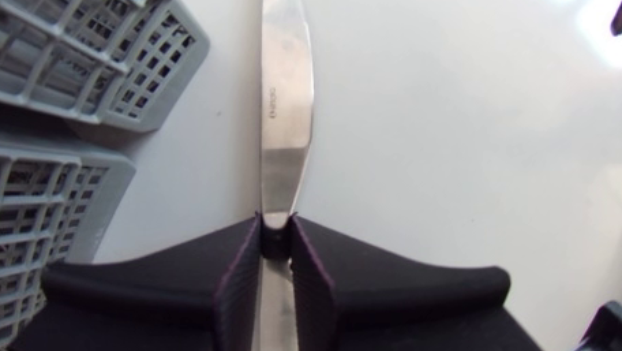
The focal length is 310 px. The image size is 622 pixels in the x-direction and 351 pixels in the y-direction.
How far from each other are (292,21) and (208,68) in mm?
40

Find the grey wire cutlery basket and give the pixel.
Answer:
[2, 124]

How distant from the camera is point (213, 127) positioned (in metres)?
0.12

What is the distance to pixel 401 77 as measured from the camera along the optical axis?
11.5 cm

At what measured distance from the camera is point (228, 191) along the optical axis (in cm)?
11.7

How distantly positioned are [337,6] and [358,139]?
5.7cm

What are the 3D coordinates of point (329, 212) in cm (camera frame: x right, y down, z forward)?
(0.7, 1.4, 11.6)

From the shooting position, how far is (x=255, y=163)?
11.6cm

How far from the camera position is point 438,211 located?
11.5 centimetres

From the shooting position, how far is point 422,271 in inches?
1.98

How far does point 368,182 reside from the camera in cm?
11.6

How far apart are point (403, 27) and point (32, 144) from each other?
13.9cm

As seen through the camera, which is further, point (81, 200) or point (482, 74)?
point (482, 74)

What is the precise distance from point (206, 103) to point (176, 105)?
0.01 metres

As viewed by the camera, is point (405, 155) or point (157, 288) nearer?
point (157, 288)

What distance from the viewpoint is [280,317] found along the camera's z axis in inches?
4.50

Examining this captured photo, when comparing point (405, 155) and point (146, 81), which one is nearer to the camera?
point (146, 81)

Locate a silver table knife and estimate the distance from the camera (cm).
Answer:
(287,82), 11.0 cm

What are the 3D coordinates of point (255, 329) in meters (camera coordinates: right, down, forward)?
(-0.021, 0.064, 0.114)
